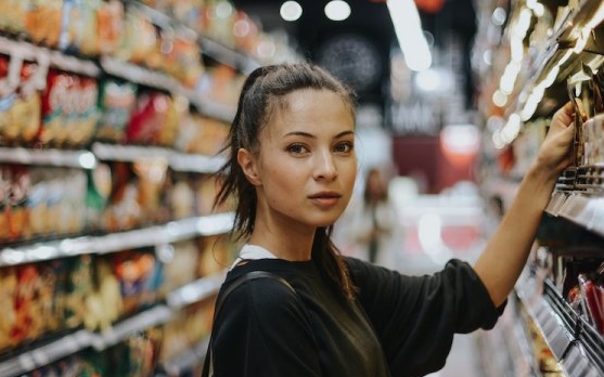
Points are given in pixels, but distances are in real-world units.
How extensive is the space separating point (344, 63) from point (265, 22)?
2422 millimetres

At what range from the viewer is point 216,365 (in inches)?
59.5

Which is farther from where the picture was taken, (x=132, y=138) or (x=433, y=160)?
(x=433, y=160)

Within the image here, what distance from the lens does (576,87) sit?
67.8 inches

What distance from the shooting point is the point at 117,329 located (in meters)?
3.66

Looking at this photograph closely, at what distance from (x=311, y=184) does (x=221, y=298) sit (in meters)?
0.29

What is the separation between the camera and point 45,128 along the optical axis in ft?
10.0

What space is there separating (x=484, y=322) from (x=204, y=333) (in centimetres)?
348

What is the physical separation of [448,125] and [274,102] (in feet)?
46.7

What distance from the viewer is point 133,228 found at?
393cm

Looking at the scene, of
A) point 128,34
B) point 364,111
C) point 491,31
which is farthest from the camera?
point 364,111

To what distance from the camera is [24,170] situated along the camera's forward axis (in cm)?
298

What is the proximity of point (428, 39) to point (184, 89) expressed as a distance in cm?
1229

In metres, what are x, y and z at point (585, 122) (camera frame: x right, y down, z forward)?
(0.53, -0.12, 1.50)

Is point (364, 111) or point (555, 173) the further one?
point (364, 111)

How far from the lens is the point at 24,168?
2.99 metres

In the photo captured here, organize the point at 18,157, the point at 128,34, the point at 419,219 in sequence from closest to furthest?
the point at 18,157
the point at 128,34
the point at 419,219

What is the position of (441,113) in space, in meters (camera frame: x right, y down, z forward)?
(2.70, -1.46, 15.49)

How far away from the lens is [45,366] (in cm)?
303

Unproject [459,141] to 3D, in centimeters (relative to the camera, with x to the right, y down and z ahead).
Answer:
(304, -91, 1553)

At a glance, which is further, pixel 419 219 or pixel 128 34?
pixel 419 219

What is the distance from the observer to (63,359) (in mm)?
3188

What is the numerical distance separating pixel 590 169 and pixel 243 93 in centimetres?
79
